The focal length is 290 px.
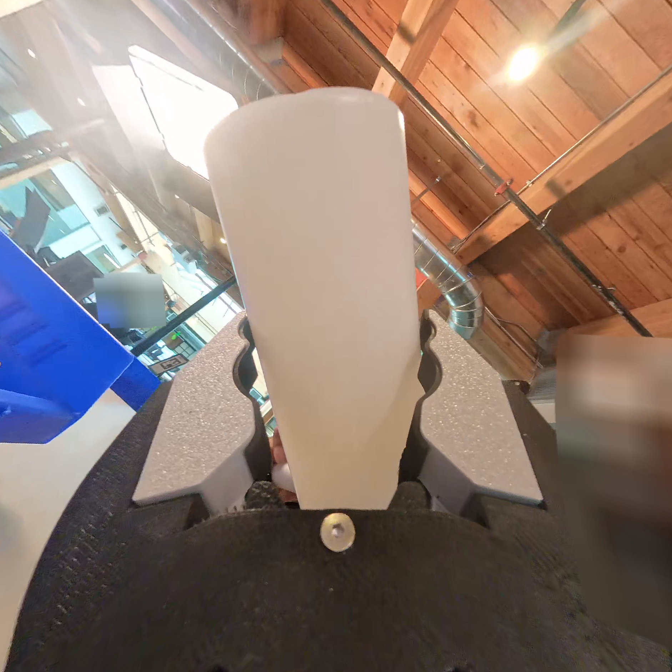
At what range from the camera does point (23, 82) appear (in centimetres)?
412.1

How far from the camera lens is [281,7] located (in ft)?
7.570

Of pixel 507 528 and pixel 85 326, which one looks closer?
pixel 507 528

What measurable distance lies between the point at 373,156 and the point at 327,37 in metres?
3.165

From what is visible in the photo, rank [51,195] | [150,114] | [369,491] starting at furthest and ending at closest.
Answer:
[51,195] → [150,114] → [369,491]

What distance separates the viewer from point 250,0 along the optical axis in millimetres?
2112

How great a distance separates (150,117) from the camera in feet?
2.117

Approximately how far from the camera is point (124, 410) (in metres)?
0.550

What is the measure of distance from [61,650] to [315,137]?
11.9cm

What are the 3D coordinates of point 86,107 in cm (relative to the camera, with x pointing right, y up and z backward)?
(-345.2, 315.5, -404.7)

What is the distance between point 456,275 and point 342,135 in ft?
7.150

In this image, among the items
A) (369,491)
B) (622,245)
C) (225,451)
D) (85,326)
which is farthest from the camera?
(622,245)

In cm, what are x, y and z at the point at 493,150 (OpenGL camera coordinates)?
(113.4, 132.2, -207.1)

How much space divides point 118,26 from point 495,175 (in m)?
3.567

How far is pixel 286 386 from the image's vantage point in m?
0.116

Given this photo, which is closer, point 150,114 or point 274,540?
point 274,540

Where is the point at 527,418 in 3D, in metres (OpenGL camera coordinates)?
(0.051, -0.022, -0.075)

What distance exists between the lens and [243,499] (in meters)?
0.070

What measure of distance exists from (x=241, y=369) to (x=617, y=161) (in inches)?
101.23

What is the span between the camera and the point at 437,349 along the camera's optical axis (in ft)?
0.331

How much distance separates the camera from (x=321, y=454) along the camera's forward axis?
12.2 centimetres

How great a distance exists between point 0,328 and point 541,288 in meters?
3.079

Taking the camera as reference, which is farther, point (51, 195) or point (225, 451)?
point (51, 195)
